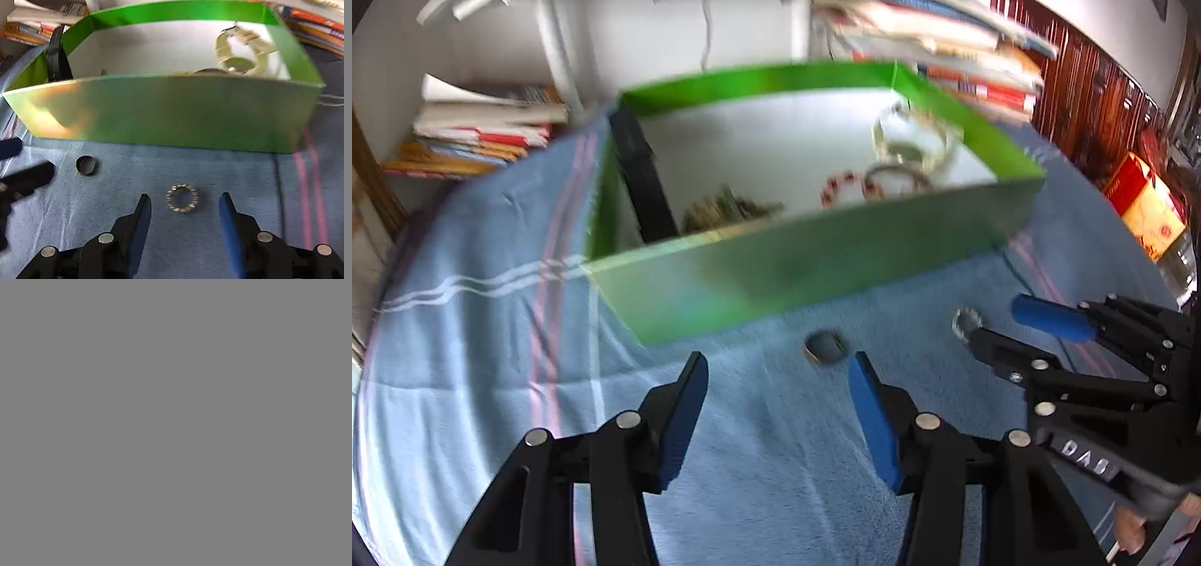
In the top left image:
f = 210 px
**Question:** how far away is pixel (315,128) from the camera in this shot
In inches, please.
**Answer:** 6.2 in

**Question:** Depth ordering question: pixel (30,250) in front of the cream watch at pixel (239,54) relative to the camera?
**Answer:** yep

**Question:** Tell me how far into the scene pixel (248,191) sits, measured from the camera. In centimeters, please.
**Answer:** 14.0 cm

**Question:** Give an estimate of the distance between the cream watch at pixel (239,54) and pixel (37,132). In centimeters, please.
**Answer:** 25.2 cm

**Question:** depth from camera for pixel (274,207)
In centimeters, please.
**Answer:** 12.8 cm

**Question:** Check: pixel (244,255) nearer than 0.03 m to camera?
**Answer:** nope

